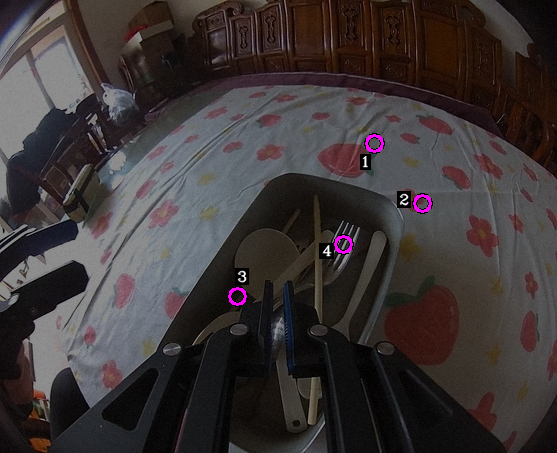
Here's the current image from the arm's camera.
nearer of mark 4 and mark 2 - Mark 4.
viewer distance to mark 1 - 0.283 meters.
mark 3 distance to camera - 0.188 meters.
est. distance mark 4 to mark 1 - 0.209 meters.
